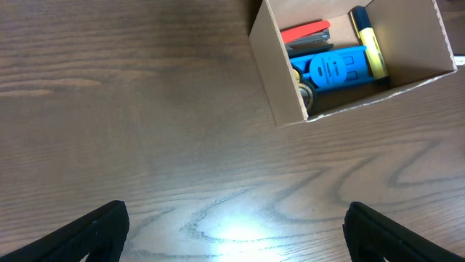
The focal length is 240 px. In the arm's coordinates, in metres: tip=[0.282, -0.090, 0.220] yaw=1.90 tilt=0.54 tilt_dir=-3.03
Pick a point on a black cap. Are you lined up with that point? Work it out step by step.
Black cap: pixel (359, 12)
Going straight down, the gripper lands at: (211, 168)
Gap right in the picture ≈ 0.208 m
Gap up in the picture ≈ 0.226 m
Picture right, in the arm's axes = (cos(yaw), sin(yaw)) = (cos(1.90), sin(1.90)) = (-0.323, 0.946)
Picture up, in the arm's axes = (-sin(yaw), cos(yaw)) = (-0.946, -0.323)
Move = gap right * picture right + gap up * picture up = 0.208 * (-0.323, 0.946) + 0.226 * (-0.946, -0.323) = (-0.281, 0.124) m
Target = tip + move = (0.282, -0.090) + (-0.281, 0.124) = (0.001, 0.034) m
Length of the move = sqrt((-0.281)^2 + 0.124^2) = 0.307 m
Lined up (within 0.02 m)? 0.307 >= 0.02, so no
